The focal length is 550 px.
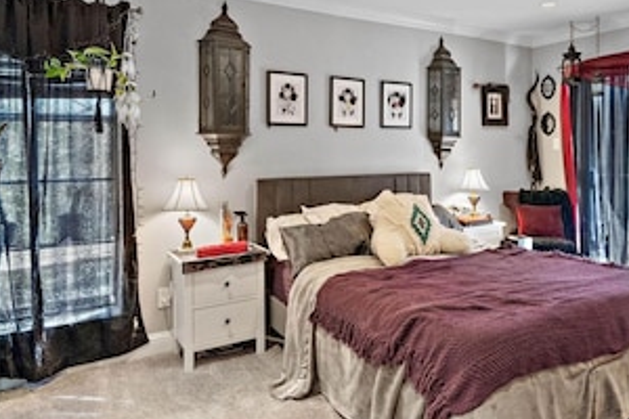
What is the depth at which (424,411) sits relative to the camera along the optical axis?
2.40 meters

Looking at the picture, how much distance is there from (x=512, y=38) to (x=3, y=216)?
4.65 m

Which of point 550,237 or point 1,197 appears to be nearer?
point 1,197

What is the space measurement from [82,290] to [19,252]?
423 millimetres

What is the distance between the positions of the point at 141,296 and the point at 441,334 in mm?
2226

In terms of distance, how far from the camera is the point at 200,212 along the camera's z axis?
13.2ft

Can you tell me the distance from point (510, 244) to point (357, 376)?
7.58ft

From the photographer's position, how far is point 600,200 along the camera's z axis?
485 cm

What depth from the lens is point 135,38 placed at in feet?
11.9

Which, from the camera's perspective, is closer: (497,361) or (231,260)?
(497,361)

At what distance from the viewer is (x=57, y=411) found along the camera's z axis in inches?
125

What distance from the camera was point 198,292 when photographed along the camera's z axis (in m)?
3.60

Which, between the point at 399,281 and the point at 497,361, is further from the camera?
the point at 399,281

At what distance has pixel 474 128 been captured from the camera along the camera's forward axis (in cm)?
529

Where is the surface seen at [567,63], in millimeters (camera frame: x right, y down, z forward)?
(2401, -1383, 4827)

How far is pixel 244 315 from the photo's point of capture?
379 centimetres

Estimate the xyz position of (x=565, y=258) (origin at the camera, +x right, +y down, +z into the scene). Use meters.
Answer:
(1.66, 0.31, 3.52)

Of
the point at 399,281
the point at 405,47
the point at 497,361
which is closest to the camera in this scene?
the point at 497,361

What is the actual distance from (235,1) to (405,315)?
104 inches

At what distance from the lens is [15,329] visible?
3508mm

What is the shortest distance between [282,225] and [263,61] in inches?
49.1

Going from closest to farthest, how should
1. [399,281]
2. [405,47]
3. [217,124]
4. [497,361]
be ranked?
[497,361] < [399,281] < [217,124] < [405,47]

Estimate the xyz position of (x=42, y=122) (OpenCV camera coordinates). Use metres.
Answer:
(-1.57, -0.54, 3.42)
